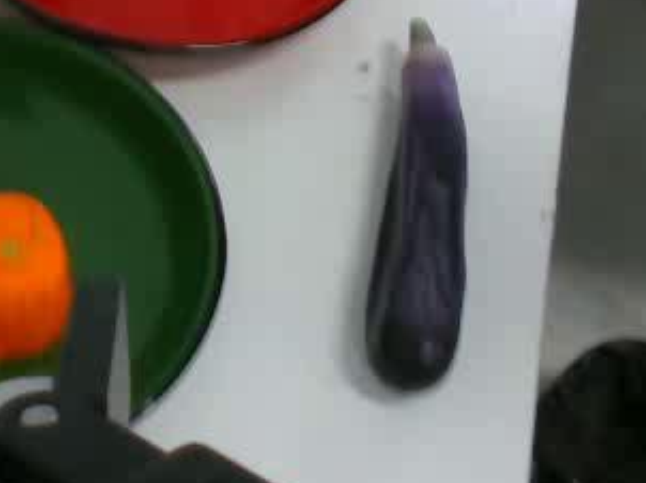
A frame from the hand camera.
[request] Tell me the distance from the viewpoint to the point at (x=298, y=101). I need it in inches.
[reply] 25.2 in
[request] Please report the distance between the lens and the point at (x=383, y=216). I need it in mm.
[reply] 598 mm
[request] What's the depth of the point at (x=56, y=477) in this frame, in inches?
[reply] 4.9 in
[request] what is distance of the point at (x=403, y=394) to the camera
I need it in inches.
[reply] 22.5 in
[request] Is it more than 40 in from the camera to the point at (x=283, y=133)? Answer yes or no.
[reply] no
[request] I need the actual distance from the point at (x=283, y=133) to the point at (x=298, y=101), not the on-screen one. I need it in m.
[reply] 0.023 m
